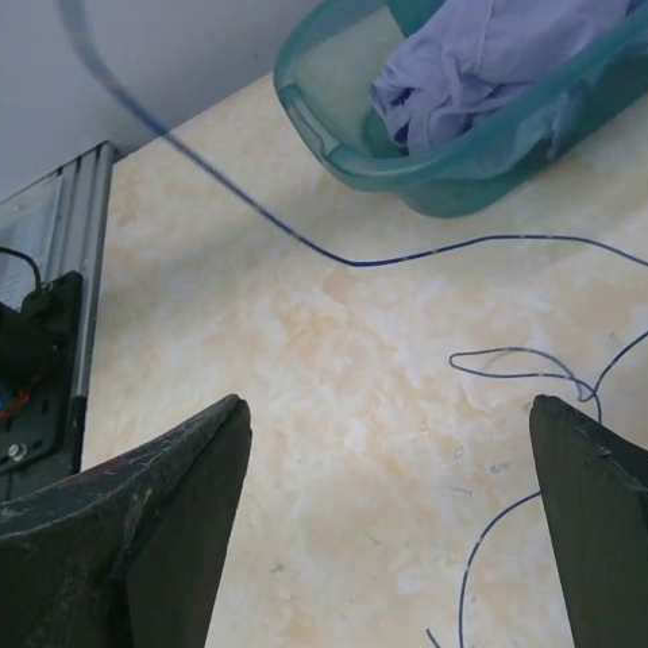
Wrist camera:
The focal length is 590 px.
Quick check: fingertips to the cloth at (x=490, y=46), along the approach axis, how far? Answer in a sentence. The forward distance from the fingertips along the gripper's pointing direction to the cloth at (x=490, y=46) is 30 centimeters.
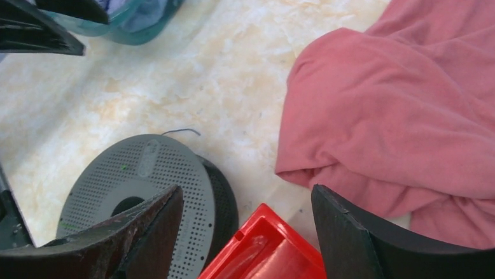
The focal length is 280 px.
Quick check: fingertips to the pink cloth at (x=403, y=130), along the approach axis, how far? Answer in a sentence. The forward distance from the fingertips along the gripper's pointing direction to the pink cloth at (x=403, y=130) is 9 centimeters.
